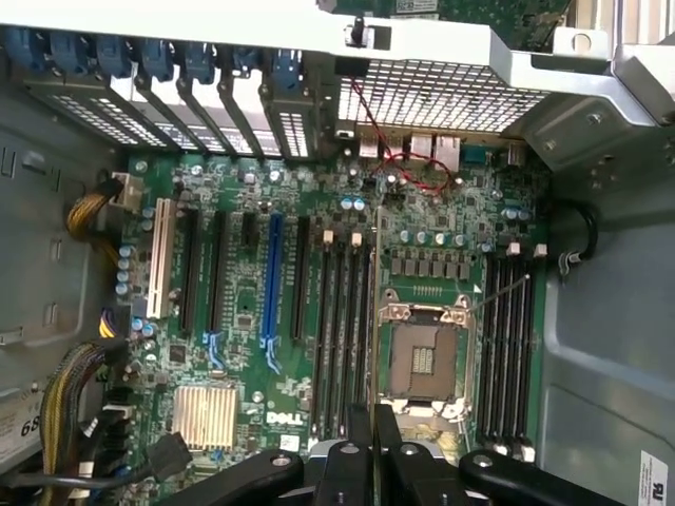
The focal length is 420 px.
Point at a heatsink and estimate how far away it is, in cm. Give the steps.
Position in the image: (206, 413)
Edges: (205, 384), (205, 449)
Span in the image = 449 - 384 = 65 px
True span ~ 4.6 cm
Depth = focal length * true span / span in the image = 420 * 4.6 / 65 = 29.7 cm
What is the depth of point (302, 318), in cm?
30.8
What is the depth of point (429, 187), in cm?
31.8
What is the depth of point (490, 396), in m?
0.313
